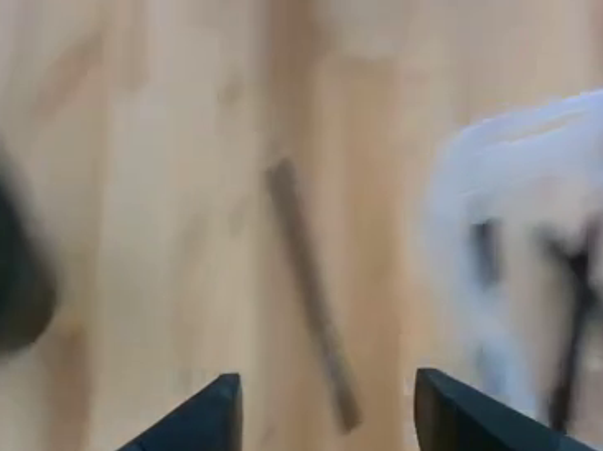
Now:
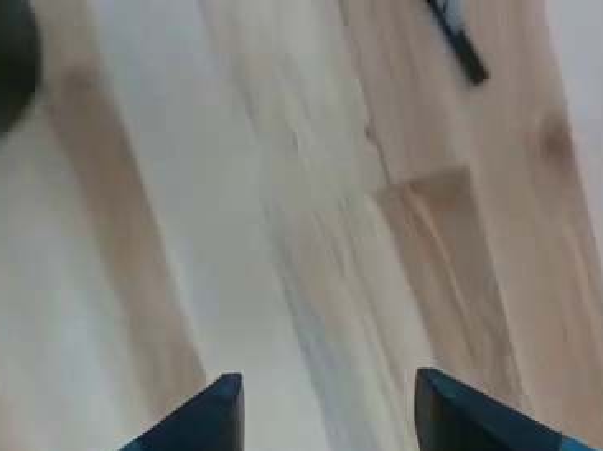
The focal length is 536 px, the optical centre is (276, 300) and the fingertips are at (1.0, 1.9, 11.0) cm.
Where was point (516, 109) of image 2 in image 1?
out of view
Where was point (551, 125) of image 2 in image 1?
out of view
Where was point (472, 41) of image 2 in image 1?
[352, 398]
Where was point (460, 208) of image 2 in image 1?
out of view
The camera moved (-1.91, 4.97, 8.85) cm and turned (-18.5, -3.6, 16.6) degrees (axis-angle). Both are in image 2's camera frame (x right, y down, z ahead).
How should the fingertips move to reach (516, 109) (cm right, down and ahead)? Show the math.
Same point in image 1: out of view, so can't triangulate
Estimated depth ≈ 23.2 cm
Right of the camera ≈ 10.5 cm
Down from the camera ≈ -8.4 cm
From the fingertips = (right, down, depth) − fingertips = (10.5, -8.4, 23.2) − (1.0, 1.9, 11.0) = (9.5, -10.3, 12.2) cm
Between the fingers? no
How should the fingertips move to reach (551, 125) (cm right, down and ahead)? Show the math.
Same point in image 1: out of view, so can't triangulate
Estimated depth ≈ 23.2 cm
Right of the camera ≈ 12.0 cm
Down from the camera ≈ -7.7 cm
From the fingertips = (right, down, depth) − fingertips = (12.0, -7.7, 23.2) − (1.0, 1.9, 11.0) = (11.0, -9.6, 12.2) cm
Between the fingers? no
